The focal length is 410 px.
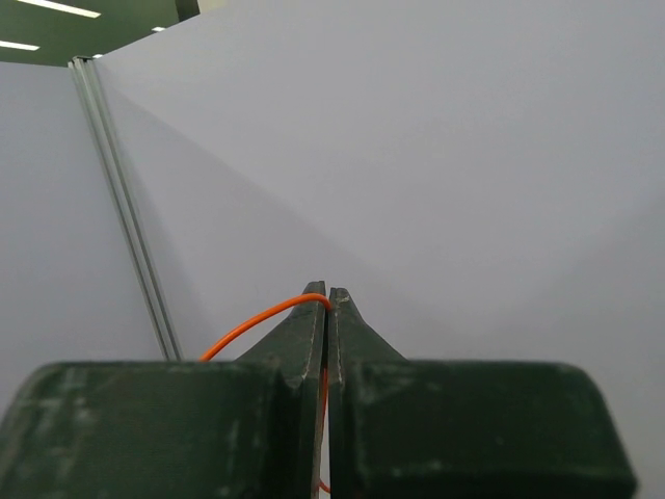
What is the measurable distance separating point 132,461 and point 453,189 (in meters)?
0.554

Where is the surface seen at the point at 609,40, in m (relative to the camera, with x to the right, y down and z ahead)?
(0.296, -0.224, 0.432)

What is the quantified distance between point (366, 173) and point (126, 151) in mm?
513

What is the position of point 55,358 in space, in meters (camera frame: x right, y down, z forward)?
(-0.477, 0.187, 0.689)

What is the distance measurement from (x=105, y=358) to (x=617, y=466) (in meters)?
0.889

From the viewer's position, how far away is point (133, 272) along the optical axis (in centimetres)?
83.7

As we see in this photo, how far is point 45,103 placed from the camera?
2.380 ft

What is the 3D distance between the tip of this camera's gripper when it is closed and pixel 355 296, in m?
0.514

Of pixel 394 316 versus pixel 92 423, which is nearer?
pixel 92 423

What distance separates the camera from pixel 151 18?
9.793 ft

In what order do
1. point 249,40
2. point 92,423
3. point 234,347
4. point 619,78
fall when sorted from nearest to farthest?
point 92,423 → point 619,78 → point 249,40 → point 234,347

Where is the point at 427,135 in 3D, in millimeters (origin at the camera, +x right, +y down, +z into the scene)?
(125, -151, 543)

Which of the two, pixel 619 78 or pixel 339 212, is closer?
pixel 619 78

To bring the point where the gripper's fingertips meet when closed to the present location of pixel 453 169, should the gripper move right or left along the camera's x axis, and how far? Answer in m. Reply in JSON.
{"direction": "right", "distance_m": 0.161}

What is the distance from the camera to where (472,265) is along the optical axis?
56.2 cm

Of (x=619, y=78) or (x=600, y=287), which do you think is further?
(x=600, y=287)

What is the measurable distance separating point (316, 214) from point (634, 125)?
1.385 feet

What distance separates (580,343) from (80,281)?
819 millimetres

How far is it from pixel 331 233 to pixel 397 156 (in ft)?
0.524

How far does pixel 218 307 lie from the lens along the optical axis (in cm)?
80.2

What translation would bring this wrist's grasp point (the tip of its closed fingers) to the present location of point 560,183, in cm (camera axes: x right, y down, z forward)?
(27.7, -9.7, 33.9)

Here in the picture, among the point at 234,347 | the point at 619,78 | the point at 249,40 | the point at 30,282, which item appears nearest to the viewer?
the point at 619,78

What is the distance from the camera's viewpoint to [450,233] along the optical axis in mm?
564

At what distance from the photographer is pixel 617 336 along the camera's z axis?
0.502m

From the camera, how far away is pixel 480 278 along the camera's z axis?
561 millimetres

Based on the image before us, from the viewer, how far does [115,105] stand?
2.575 ft

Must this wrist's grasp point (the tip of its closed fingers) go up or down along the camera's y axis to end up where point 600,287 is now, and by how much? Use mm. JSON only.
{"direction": "down", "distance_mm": 30}
